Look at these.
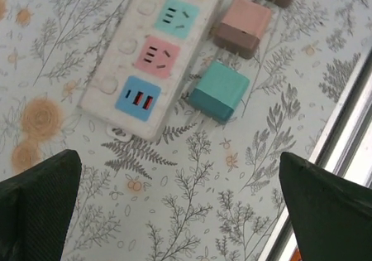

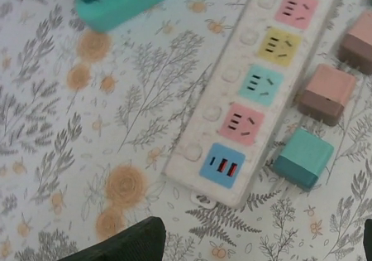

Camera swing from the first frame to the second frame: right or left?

Left

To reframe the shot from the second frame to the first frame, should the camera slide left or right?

Right

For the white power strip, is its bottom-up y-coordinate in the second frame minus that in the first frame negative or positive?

Negative

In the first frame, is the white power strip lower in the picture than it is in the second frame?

No

